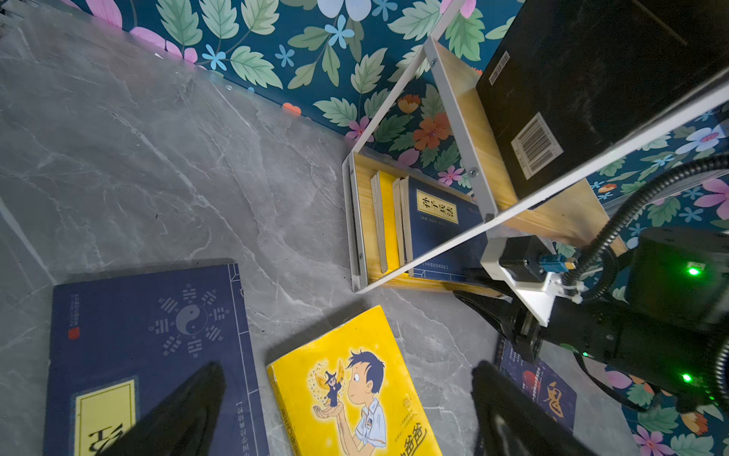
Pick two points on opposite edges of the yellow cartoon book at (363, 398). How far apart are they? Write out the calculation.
Actual span ≈ 14.9 cm
Edge pixels: (286, 430), (411, 379)
Span in pixels = sqrt((411 - 286)^2 + (430 - 379)^2) = 135 px
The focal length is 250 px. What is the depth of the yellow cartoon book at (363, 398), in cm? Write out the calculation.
Distance = focal length * actual span / span in pixels = 250 * 14.9 / 135 = 27.6 cm
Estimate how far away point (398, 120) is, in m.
0.471
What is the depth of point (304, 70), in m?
0.394
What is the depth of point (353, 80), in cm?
41.0
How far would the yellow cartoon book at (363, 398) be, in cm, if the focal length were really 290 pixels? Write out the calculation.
Distance = focal length * actual span / span in pixels = 290 * 14.9 / 135 = 32.0 cm
